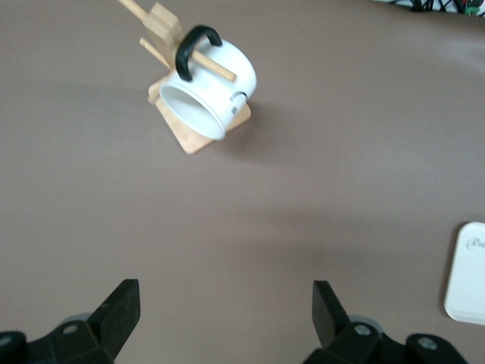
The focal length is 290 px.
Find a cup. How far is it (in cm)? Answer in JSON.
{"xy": [206, 101], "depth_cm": 32.2}
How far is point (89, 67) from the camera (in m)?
0.609
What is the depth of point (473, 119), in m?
0.638
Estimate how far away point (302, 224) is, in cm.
63.7
